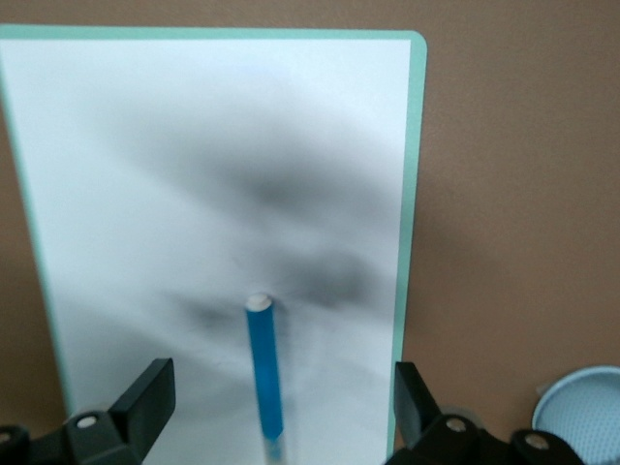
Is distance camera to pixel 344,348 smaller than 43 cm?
yes
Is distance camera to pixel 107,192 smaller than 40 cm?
yes
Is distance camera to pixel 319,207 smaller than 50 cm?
yes
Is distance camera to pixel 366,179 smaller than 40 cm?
yes
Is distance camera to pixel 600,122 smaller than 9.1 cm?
no
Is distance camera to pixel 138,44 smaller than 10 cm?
no
